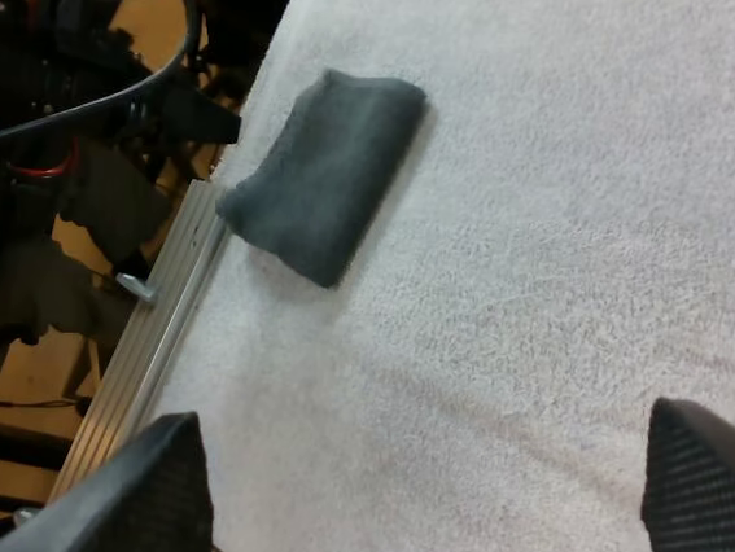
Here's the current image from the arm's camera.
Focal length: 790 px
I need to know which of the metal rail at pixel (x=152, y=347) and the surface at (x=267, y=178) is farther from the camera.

metal rail at pixel (x=152, y=347)

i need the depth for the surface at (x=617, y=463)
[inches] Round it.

14

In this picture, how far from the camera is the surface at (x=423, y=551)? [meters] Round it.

0.41

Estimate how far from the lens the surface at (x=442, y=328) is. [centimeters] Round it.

47

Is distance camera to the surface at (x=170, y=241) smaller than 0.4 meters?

no

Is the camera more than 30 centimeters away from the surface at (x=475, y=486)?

yes

